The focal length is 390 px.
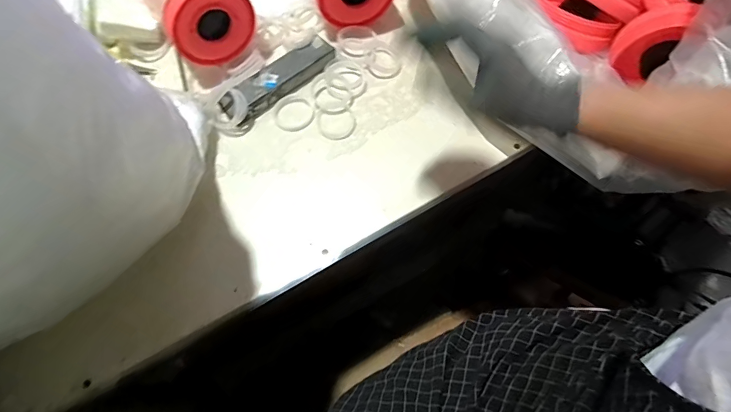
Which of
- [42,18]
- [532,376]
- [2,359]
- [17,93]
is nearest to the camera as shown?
[17,93]

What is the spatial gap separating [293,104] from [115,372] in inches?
16.31

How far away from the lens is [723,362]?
209mm

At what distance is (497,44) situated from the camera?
364 mm

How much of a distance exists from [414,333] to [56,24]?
2.561 ft

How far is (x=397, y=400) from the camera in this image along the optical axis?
0.432 meters

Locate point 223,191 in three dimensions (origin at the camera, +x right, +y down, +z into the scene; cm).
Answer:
(-20.0, -2.0, 55.5)

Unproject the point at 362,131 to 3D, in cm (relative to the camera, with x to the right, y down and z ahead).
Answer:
(-0.5, -11.0, 58.5)

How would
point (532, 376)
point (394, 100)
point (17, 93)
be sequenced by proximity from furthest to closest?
point (394, 100)
point (532, 376)
point (17, 93)

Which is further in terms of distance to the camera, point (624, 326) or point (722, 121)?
point (624, 326)

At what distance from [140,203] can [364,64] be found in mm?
386

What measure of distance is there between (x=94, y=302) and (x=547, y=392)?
1.725ft

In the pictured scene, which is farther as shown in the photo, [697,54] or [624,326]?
[697,54]

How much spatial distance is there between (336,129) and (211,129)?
185 mm

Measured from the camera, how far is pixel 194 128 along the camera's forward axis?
546 mm

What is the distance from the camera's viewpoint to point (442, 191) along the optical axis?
54.4cm

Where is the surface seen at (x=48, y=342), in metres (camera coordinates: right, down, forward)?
(-0.367, 0.159, 0.457)

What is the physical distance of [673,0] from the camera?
1.696ft

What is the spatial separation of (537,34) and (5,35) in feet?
1.710

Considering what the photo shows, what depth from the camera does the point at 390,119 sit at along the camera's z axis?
1.918 ft

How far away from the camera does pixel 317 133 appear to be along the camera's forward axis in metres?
0.585

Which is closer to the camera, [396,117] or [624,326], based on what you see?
[624,326]

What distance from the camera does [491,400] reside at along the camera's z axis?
0.400 metres
